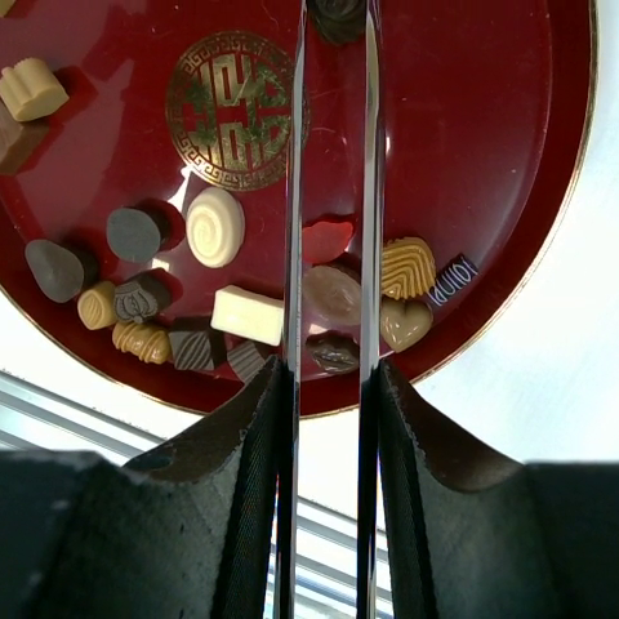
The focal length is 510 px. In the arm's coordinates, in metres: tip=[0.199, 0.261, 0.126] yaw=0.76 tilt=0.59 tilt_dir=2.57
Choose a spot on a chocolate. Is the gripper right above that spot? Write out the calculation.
Chocolate: at (0, 142)
Going straight down, the gripper lands at: (364, 290)
Error right in the image ≈ -0.176 m
Error up in the image ≈ 0.065 m
Image right, in the arm's axes = (cos(yaw), sin(yaw)) = (cos(0.76), sin(0.76)) = (0.725, 0.689)
Image up, in the arm's axes = (-sin(yaw), cos(yaw)) = (-0.689, 0.725)
Move = error right × image right + error up × image up = -0.176 × (0.725, 0.689) + 0.065 × (-0.689, 0.725) = (-0.172, -0.074) m
New position = tip + move = (0.199, 0.261) + (-0.172, -0.074) = (0.027, 0.187) m
Distance to move = √((-0.172)² + (-0.074)²) = 0.187 m
Lined up (within 0.02 m)? 0.187 ≥ 0.02, so no
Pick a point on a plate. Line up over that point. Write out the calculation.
Plate: at (488, 80)
Going straight down, the gripper lands at: (364, 290)
Error right in the image ≈ 0.049 m
Error up in the image ≈ 0.092 m
Image right, in the arm's axes = (cos(yaw), sin(yaw)) = (cos(0.76), sin(0.76)) = (0.725, 0.689)
Image up, in the arm's axes = (-sin(yaw), cos(yaw)) = (-0.689, 0.725)
Move = error right × image right + error up × image up = 0.049 × (0.725, 0.689) + 0.092 × (-0.689, 0.725) = (-0.028, 0.100) m
New position = tip + move = (0.199, 0.261) + (-0.028, 0.100) = (0.171, 0.361) m
Distance to move = √((-0.028)² + 0.100²) = 0.104 m
Lined up to begin with (within 0.02 m)? 0.104 ≥ 0.02, so no
